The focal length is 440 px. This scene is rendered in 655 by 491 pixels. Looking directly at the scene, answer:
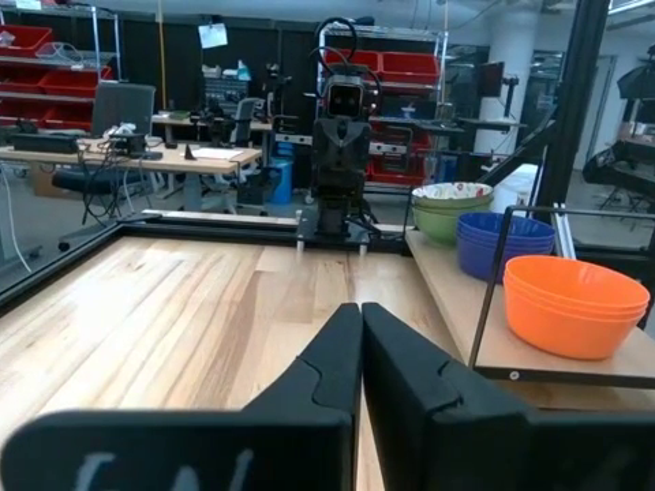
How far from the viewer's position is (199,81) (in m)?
3.51

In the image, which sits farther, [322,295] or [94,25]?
[94,25]

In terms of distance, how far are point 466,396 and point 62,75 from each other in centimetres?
427.6

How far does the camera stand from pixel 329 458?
36 millimetres

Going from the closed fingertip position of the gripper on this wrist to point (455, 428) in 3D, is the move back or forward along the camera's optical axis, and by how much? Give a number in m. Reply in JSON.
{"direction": "back", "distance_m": 0.055}

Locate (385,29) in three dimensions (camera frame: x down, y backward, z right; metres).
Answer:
(-1.626, -3.333, 0.434)

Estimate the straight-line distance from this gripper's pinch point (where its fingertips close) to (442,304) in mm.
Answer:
395

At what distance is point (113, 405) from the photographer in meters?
0.36

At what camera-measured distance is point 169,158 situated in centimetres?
184.1

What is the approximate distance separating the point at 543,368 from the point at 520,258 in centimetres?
12.5

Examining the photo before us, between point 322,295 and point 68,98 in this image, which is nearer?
point 322,295

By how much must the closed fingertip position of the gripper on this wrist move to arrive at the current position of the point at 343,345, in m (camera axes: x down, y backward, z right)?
(-0.002, 0.029, -0.006)

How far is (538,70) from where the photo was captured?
3419mm

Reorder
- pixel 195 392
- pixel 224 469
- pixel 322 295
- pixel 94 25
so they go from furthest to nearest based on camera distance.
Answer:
pixel 94 25 → pixel 322 295 → pixel 195 392 → pixel 224 469

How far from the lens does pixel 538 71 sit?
3.42m

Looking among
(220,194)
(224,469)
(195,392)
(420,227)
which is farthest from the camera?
(220,194)

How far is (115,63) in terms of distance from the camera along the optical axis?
11.418ft

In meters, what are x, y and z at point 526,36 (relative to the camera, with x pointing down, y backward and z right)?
(-1.556, -3.291, 1.474)

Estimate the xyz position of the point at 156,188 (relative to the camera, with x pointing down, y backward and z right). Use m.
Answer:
(-0.395, -3.078, -1.199)

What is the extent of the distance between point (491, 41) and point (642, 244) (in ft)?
10.19

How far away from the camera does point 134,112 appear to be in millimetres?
2148

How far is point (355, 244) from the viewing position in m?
0.75

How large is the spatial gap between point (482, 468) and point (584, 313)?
37.6cm

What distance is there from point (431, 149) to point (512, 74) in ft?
2.68

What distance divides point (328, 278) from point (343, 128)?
21.1 cm

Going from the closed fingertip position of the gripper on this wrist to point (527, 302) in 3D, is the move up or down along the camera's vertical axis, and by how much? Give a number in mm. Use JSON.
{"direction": "down", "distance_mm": 30}

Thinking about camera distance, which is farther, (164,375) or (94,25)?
(94,25)
